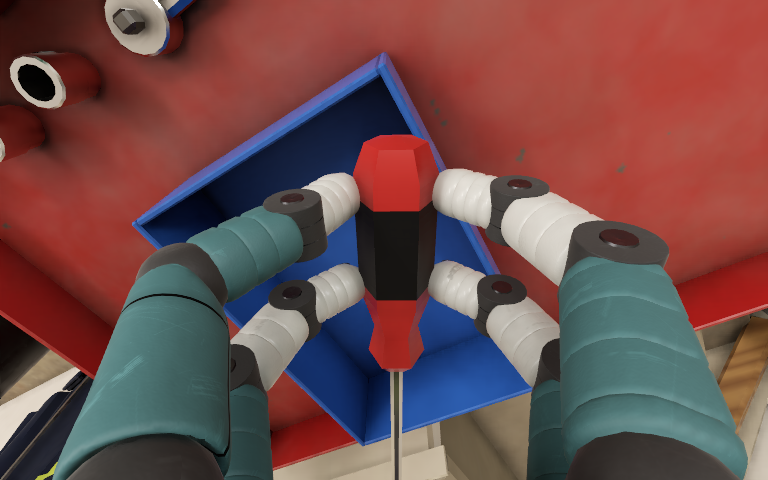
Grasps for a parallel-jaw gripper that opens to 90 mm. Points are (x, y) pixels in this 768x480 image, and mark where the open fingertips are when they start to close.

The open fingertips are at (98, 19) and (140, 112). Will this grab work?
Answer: No

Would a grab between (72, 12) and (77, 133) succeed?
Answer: Yes

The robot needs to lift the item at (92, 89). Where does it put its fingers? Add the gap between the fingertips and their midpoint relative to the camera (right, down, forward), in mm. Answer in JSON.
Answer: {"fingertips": [[46, 29], [95, 120]], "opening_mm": 51, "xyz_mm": [-186, -97, 221]}

